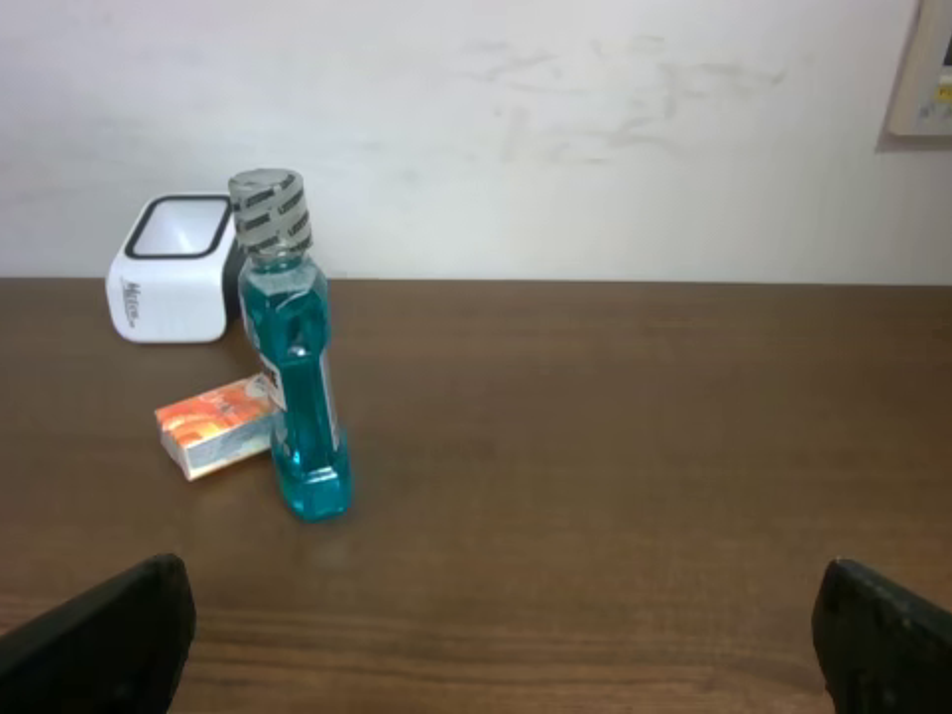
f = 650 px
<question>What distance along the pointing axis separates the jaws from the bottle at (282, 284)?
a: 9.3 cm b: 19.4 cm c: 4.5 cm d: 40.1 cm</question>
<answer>b</answer>
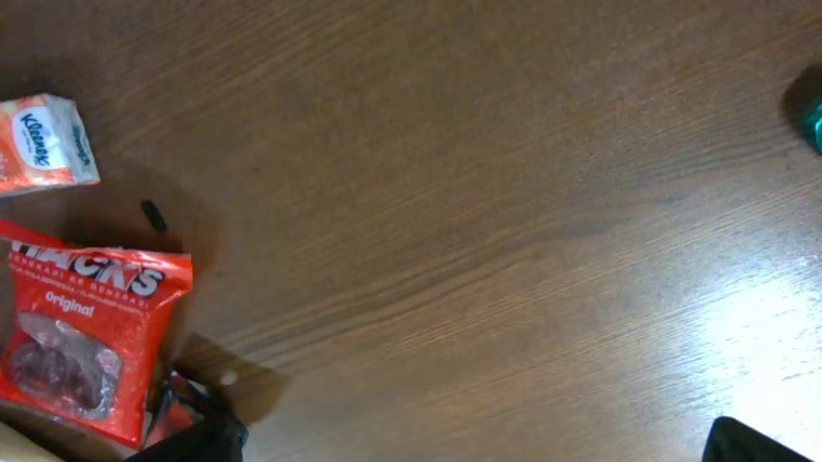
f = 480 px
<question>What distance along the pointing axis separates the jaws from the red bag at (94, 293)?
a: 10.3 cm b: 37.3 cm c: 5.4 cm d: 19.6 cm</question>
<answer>d</answer>
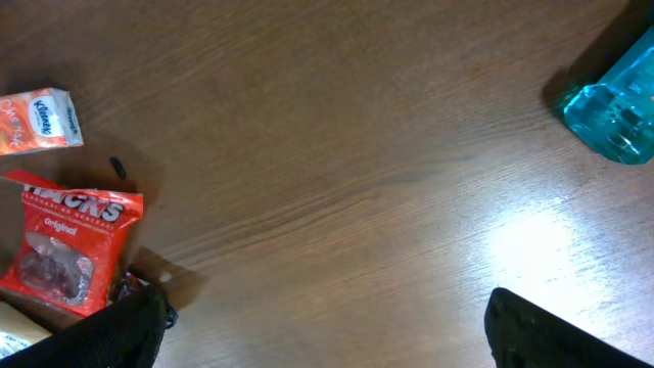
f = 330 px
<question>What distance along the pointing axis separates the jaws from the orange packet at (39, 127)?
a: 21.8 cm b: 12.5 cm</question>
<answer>a</answer>
